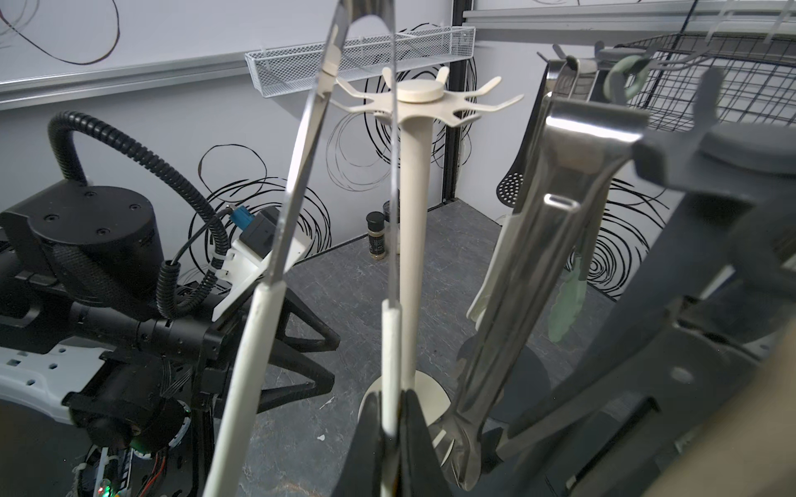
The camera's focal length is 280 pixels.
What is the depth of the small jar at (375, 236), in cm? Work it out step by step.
Physical size ≈ 11.1 cm
Opposite edges: (375, 211), (376, 259)
Size in the image = √((376 − 375)² + (259 − 211)²) = 48 px
Distance from the camera = focal length × physical size / size in the image = 280 × 11.1 / 48 = 64.8 cm
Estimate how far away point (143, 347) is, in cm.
21.8
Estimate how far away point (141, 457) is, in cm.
37.1
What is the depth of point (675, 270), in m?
0.093
